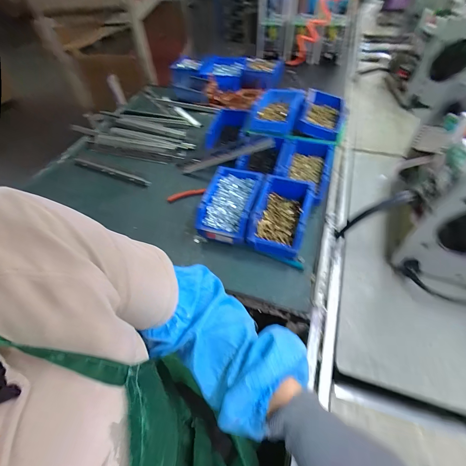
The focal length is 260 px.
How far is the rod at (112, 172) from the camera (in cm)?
69.5
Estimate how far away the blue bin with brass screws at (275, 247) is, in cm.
52.5
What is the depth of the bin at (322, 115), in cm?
66.8
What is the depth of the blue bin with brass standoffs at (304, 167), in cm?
61.0
